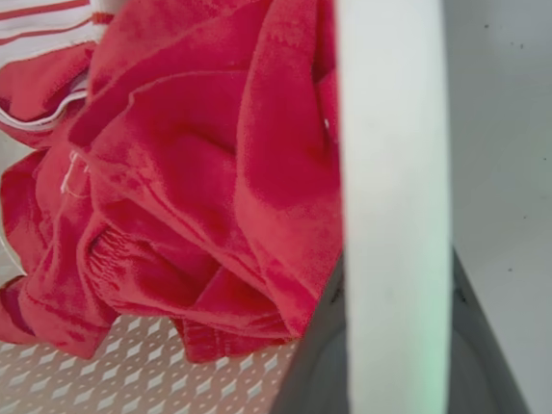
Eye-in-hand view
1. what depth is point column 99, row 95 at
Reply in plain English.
16.6 cm from the camera.
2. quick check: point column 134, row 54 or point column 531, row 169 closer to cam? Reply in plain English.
Point column 134, row 54 is closest.
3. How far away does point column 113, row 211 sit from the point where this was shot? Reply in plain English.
17.8 cm.
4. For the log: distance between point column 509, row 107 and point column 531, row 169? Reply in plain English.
Straight line: 3.1 cm.
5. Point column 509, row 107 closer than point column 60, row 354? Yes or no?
yes
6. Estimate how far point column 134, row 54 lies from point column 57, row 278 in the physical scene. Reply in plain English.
11.1 cm or so.
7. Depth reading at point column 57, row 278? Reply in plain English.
The depth is 22.7 cm.
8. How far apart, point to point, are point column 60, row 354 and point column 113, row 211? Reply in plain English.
It comes to 11.1 cm.
